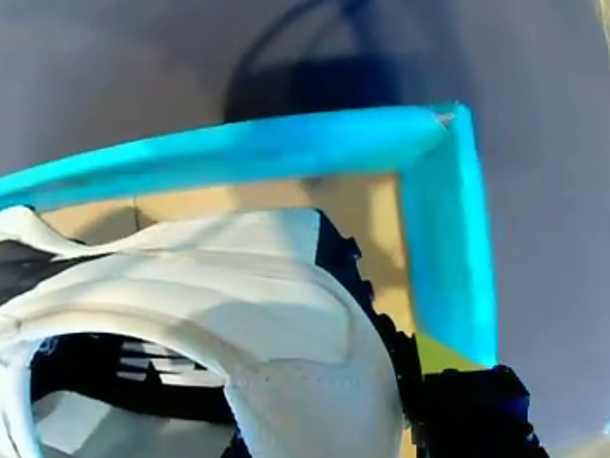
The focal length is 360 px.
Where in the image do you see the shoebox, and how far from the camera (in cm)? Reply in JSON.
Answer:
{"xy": [271, 144], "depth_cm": 13.9}

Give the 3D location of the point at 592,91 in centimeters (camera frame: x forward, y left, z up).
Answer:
(23.3, -25.4, 12.2)

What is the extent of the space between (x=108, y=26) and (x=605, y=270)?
527 mm

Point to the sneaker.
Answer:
(185, 309)

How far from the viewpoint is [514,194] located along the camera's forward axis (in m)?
0.251

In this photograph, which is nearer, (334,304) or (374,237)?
(334,304)

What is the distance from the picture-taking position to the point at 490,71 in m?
0.243

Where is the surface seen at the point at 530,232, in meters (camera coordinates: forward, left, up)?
(0.252, -0.180, -0.006)

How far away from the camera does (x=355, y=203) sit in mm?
257

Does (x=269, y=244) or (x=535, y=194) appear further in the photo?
(x=535, y=194)

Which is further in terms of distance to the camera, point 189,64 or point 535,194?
point 189,64

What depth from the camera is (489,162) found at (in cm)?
25.0

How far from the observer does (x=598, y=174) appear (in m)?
0.239

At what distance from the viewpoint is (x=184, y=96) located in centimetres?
27.1

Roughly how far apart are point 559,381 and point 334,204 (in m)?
0.271

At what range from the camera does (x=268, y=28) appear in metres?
0.260

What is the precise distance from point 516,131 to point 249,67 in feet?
0.725

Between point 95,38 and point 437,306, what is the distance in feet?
1.225

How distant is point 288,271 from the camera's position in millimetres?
106
